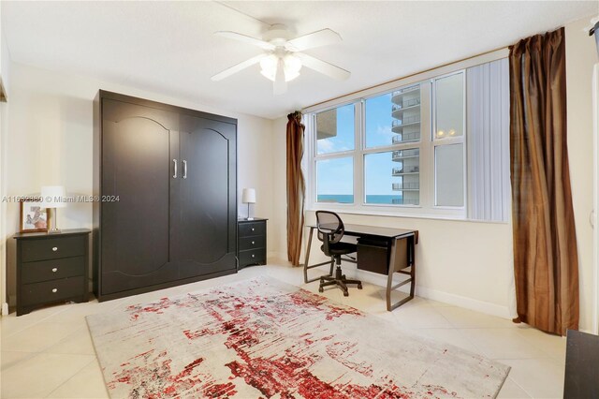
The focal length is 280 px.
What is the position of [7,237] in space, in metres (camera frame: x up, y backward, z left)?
(-0.38, -2.87, 2.96)

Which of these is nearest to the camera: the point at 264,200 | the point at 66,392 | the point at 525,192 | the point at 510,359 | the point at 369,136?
the point at 66,392

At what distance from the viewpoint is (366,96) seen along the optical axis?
12.5ft

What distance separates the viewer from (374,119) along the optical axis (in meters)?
3.97

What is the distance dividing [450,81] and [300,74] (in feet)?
5.58

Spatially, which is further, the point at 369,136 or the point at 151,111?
the point at 369,136

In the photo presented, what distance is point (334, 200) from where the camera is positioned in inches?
177

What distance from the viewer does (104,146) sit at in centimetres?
303

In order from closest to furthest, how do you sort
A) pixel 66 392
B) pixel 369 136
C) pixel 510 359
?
pixel 66 392, pixel 510 359, pixel 369 136

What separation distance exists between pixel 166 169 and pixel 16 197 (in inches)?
56.9

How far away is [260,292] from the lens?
3332mm

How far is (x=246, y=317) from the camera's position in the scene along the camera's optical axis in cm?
267

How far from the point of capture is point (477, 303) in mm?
2861

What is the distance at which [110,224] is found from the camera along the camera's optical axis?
309 cm

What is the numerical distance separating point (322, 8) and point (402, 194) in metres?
2.37

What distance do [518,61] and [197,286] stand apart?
4.12 meters

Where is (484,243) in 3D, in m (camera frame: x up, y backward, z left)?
(-0.44, -2.82, -1.84)

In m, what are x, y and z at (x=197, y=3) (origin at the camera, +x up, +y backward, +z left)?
(1.41, -2.04, 0.73)

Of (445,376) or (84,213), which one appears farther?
(84,213)

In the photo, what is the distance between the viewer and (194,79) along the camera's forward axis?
3406 mm

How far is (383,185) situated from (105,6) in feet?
11.0

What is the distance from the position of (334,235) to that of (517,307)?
5.97 feet

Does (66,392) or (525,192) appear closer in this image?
(66,392)
